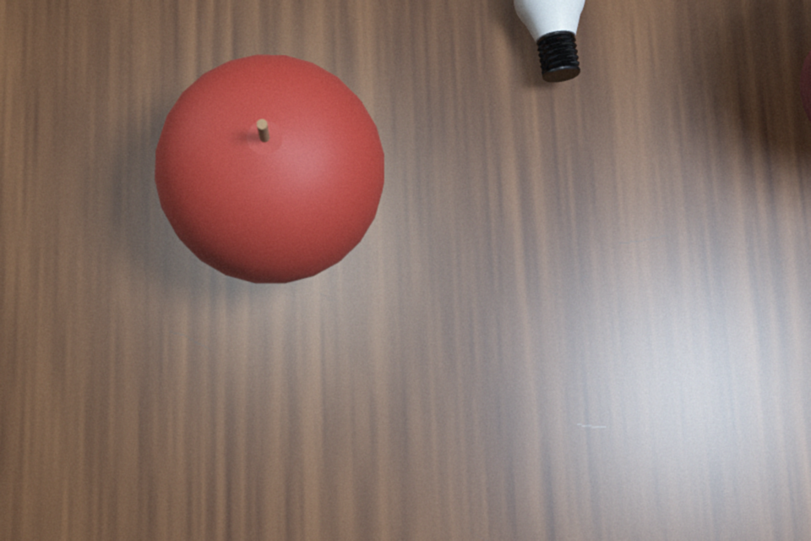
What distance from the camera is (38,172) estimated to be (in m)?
0.307

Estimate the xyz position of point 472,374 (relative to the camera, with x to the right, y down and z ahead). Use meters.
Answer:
(0.020, 0.030, 0.304)

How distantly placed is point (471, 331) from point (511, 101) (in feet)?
0.239

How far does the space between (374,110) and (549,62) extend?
0.055 m

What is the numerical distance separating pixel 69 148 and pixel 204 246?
71 mm

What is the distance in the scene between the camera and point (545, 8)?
30.8cm

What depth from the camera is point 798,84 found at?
0.329m

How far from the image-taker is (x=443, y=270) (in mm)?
310

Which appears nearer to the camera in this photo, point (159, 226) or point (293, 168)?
point (293, 168)

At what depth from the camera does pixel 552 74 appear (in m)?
0.310

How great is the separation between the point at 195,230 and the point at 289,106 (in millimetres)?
39

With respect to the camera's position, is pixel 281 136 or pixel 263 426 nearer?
pixel 281 136

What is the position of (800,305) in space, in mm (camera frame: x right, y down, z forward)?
(120, 11, 315)

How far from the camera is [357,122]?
10.52 inches

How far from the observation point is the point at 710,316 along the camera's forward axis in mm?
313

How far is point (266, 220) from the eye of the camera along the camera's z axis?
0.840ft

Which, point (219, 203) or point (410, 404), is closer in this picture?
point (219, 203)

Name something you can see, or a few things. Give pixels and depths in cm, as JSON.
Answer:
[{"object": "bulb", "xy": [553, 35], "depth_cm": 30.9}]
